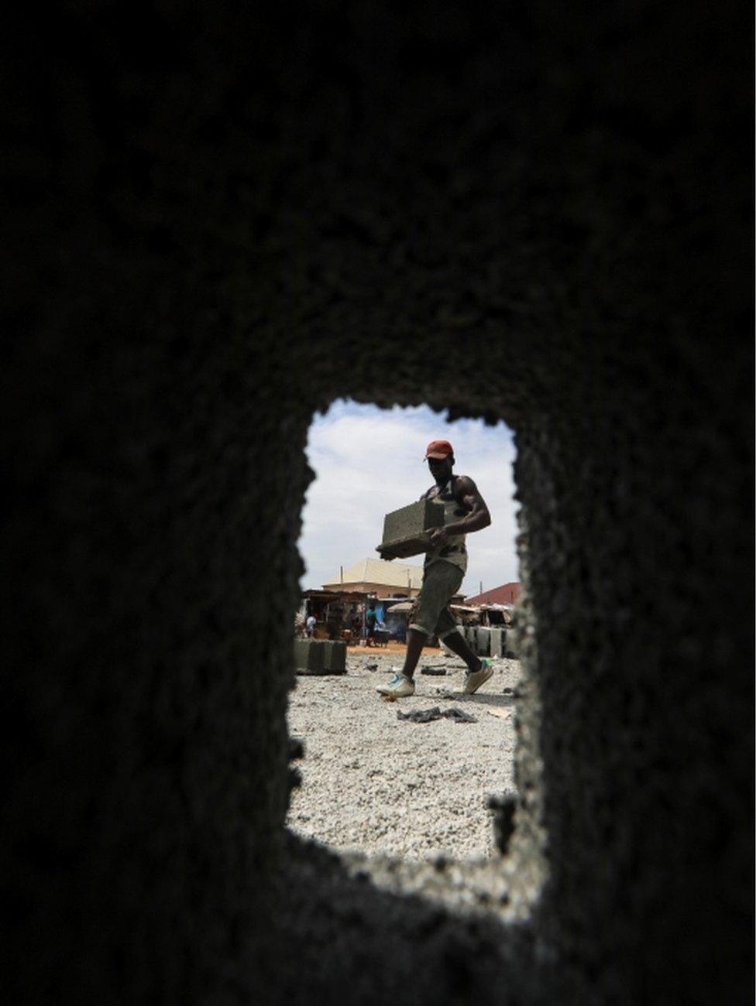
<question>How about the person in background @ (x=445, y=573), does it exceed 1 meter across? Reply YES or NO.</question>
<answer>NO</answer>
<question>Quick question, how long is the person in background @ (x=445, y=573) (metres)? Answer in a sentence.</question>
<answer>Taking its longest dimension, the person in background @ (x=445, y=573) measures about 1.61 meters.</answer>
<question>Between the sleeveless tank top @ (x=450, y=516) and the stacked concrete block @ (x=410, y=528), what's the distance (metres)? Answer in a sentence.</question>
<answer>distance from the sleeveless tank top @ (x=450, y=516) to the stacked concrete block @ (x=410, y=528) is roughly 0.26 meters</answer>
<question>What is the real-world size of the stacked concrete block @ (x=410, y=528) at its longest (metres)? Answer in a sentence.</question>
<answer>Along its longest axis, the stacked concrete block @ (x=410, y=528) measures 0.50 meters.</answer>
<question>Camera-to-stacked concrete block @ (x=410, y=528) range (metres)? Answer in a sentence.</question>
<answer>The stacked concrete block @ (x=410, y=528) has a depth from the camera of 4.62 meters.</answer>
